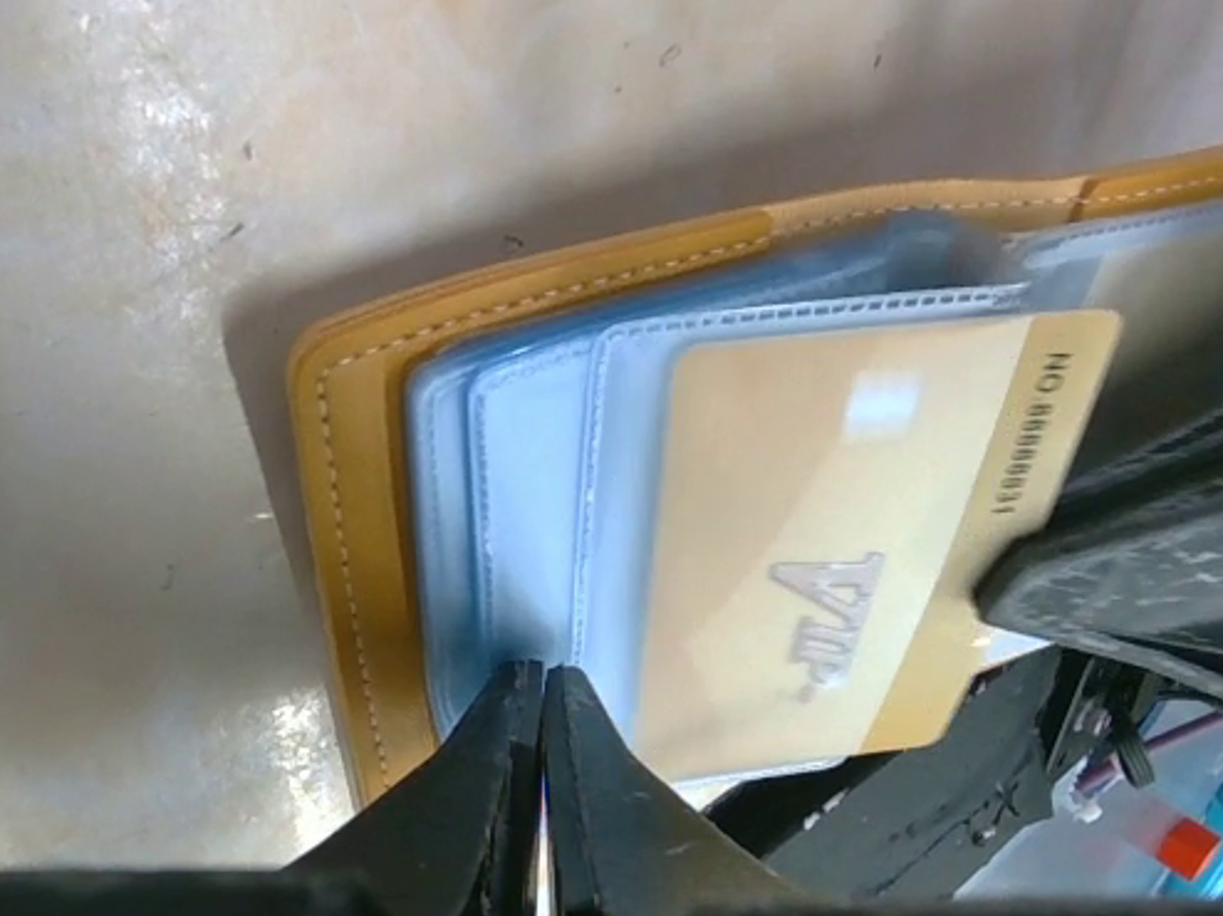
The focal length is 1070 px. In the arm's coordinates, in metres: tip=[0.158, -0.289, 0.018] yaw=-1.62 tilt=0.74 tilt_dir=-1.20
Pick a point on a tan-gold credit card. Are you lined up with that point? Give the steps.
Tan-gold credit card: at (867, 449)
Spot straight below the gripper: (494, 662)
Gap right in the image ~ 0.033 m
Gap up in the image ~ 0.037 m
Image right, in the arm's axes = (cos(yaw), sin(yaw)) = (cos(-1.62), sin(-1.62)) = (-0.049, -0.999)
Image up, in the arm's axes = (-sin(yaw), cos(yaw)) = (0.999, -0.049)
Move = gap right * image right + gap up * image up = 0.033 * (-0.049, -0.999) + 0.037 * (0.999, -0.049) = (0.035, -0.035) m
New position = tip + move = (0.158, -0.289) + (0.035, -0.035) = (0.193, -0.324) m
Length of the move = sqrt(0.035**2 + (-0.035)**2) = 0.049 m
Lined up (within 0.02 m)? 0.049 >= 0.02, so no
